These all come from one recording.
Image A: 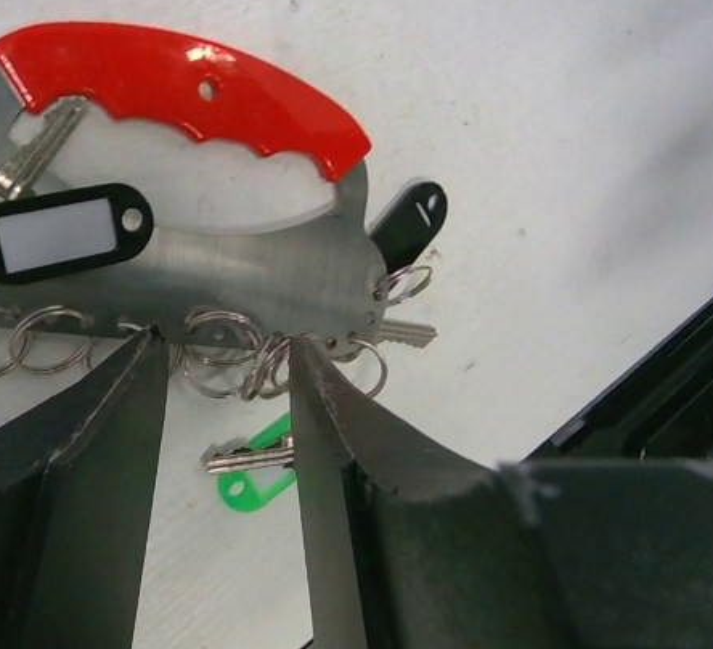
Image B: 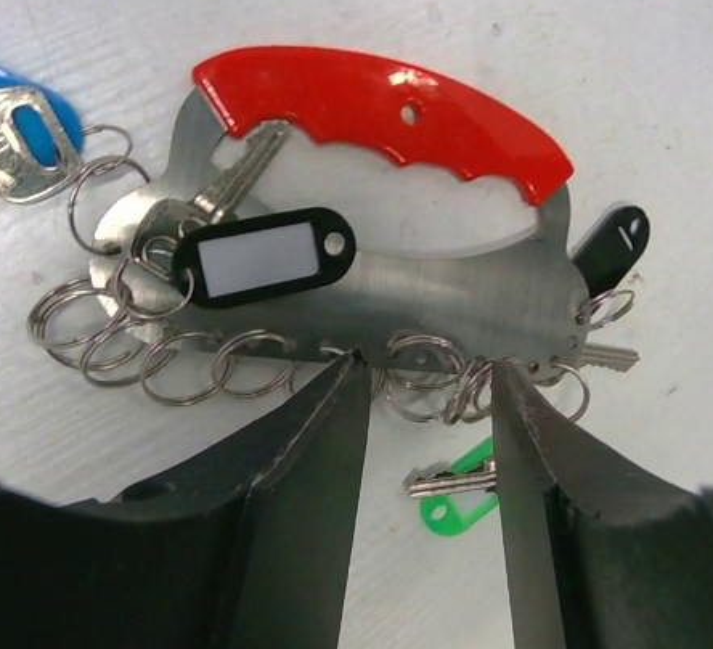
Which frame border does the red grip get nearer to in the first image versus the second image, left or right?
left
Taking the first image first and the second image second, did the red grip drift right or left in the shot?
right
